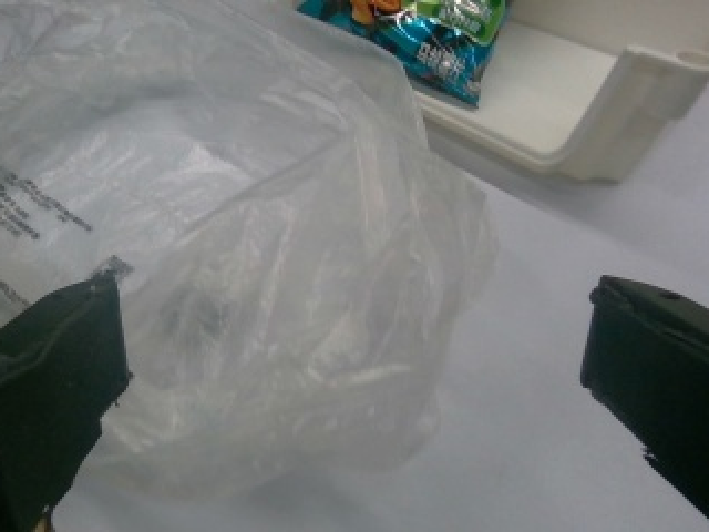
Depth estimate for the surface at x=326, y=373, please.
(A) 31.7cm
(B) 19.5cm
(B) 19.5cm
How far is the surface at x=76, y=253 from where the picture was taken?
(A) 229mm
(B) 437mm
(A) 229mm
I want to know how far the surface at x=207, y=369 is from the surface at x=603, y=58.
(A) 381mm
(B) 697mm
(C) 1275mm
(A) 381mm
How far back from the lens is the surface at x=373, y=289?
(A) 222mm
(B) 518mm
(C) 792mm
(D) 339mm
(A) 222mm
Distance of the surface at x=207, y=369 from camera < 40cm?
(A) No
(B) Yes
(B) Yes
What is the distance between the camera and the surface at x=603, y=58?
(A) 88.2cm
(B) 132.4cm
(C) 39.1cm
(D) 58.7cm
(C) 39.1cm
